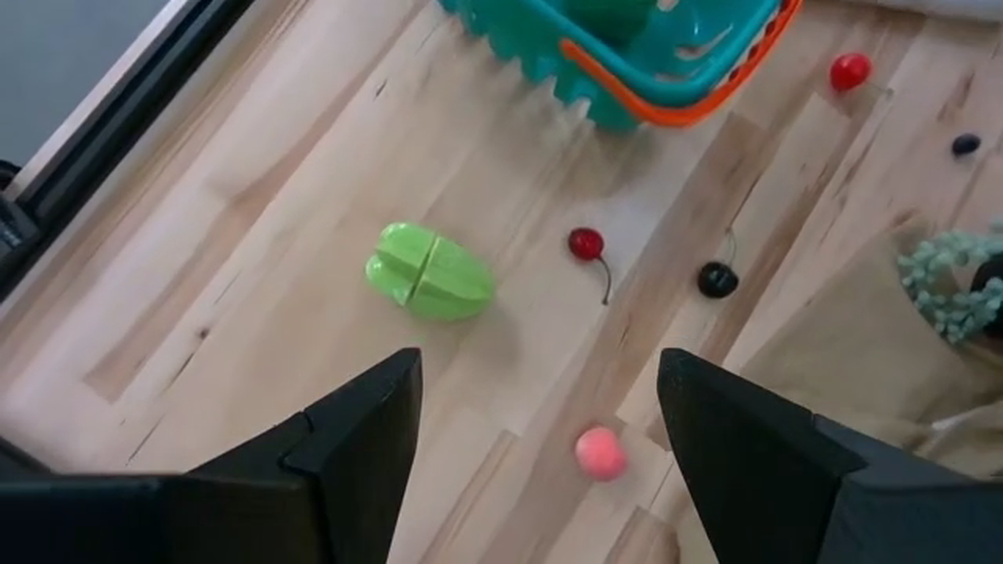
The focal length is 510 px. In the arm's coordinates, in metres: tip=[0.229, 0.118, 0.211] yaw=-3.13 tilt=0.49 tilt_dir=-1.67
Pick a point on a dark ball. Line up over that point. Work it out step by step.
Dark ball: pixel (715, 276)
Going straight down, the gripper lands at: (500, 364)
Offset right in the image ≈ 0.144 m
Offset up in the image ≈ 0.057 m
Image right, in the arm's axes = (cos(yaw), sin(yaw)) = (cos(-3.13), sin(-3.13)) = (-1.000, -0.012)
Image up, in the arm's axes = (-sin(yaw), cos(yaw)) = (0.012, -1.000)
Move = offset right × image right + offset up × image up = 0.144 × (-1.000, -0.012) + 0.057 × (0.012, -1.000) = (-0.143, -0.059) m
Target = tip + move = (0.229, 0.118) + (-0.143, -0.059) = (0.086, 0.059) m
Length of the move = √((-0.143)² + (-0.059)²) = 0.155 m
Already lined up (within 0.02 m)? 0.155 ≥ 0.02, so no
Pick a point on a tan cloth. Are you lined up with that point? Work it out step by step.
Tan cloth: pixel (858, 361)
Going straight down, the gripper lands at: (500, 364)
Offset right in the image ≈ 0.250 m
Offset up in the image ≈ 0.001 m
Image right, in the arm's axes = (cos(yaw), sin(yaw)) = (cos(-3.13), sin(-3.13)) = (-1.000, -0.012)
Image up, in the arm's axes = (-sin(yaw), cos(yaw)) = (0.012, -1.000)
Move = offset right × image right + offset up × image up = 0.250 × (-1.000, -0.012) + 0.001 × (0.012, -1.000) = (-0.250, -0.004) m
Target = tip + move = (0.229, 0.118) + (-0.250, -0.004) = (-0.021, 0.114) m
Length of the move = √((-0.250)² + (-0.004)²) = 0.250 m
Lined up (within 0.02 m)? 0.250 ≥ 0.02, so no
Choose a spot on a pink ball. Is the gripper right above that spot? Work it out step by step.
Pink ball: pixel (601, 455)
Going straight down, the gripper lands at: (500, 364)
Offset right in the image ≈ 0.061 m
Offset up in the image ≈ -0.056 m
Image right, in the arm's axes = (cos(yaw), sin(yaw)) = (cos(-3.13), sin(-3.13)) = (-1.000, -0.012)
Image up, in the arm's axes = (-sin(yaw), cos(yaw)) = (0.012, -1.000)
Move = offset right × image right + offset up × image up = 0.061 × (-1.000, -0.012) + (-0.056) × (0.012, -1.000) = (-0.062, 0.055) m
Target = tip + move = (0.229, 0.118) + (-0.062, 0.055) = (0.167, 0.173) m
Length of the move = √((-0.062)² + 0.055²) = 0.083 m
Lined up (within 0.02 m)? 0.083 ≥ 0.02, so no
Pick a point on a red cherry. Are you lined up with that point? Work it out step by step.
Red cherry: pixel (851, 65)
Going straight down, the gripper lands at: (500, 364)
Offset right in the image ≈ 0.254 m
Offset up in the image ≈ 0.213 m
Image right, in the arm's axes = (cos(yaw), sin(yaw)) = (cos(-3.13), sin(-3.13)) = (-1.000, -0.012)
Image up, in the arm's axes = (-sin(yaw), cos(yaw)) = (0.012, -1.000)
Move = offset right × image right + offset up × image up = 0.254 × (-1.000, -0.012) + 0.213 × (0.012, -1.000) = (-0.251, -0.216) m
Target = tip + move = (0.229, 0.118) + (-0.251, -0.216) = (-0.022, -0.098) m
Length of the move = √((-0.251)² + (-0.216)²) = 0.331 m
Lined up (within 0.02 m)? 0.331 ≥ 0.02, so no
